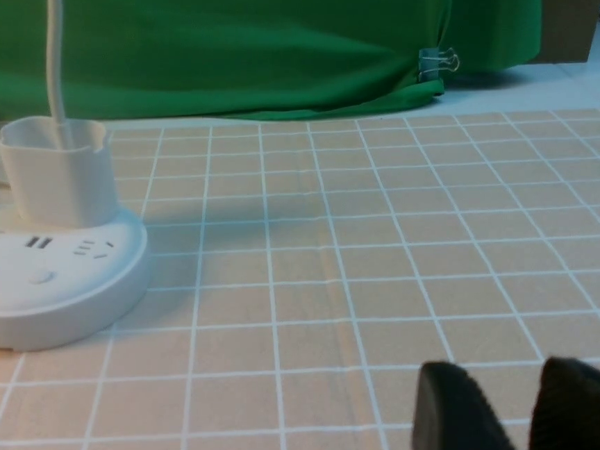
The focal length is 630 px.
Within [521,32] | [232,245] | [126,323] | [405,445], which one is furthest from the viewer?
[521,32]

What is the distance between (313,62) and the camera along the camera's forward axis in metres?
0.63

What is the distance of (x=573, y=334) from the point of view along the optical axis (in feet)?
1.21

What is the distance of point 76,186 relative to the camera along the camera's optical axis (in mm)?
385

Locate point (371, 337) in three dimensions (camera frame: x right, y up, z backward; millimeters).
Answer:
(42, -65, -365)

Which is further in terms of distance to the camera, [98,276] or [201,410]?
[98,276]

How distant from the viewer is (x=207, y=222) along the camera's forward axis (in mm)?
468

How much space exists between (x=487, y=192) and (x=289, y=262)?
18.4 centimetres

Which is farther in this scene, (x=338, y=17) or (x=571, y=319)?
(x=338, y=17)

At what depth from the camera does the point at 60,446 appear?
0.972 feet

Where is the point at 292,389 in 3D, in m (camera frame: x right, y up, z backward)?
(-0.004, -0.087, -0.330)

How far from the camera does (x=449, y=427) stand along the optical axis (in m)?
0.09

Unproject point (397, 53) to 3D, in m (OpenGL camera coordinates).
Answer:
(0.096, 0.169, -0.634)

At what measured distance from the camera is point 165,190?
50.9 cm

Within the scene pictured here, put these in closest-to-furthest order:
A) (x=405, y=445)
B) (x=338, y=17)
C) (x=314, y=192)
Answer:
(x=405, y=445) < (x=314, y=192) < (x=338, y=17)

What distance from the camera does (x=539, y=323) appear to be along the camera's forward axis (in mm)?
377

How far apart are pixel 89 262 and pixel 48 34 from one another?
0.444ft

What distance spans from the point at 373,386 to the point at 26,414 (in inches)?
7.04

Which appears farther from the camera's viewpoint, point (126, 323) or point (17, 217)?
point (17, 217)

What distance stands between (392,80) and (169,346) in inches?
15.53

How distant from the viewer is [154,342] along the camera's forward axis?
1.176ft

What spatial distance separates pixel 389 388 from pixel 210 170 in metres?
0.28

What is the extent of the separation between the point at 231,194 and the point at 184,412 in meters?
0.22
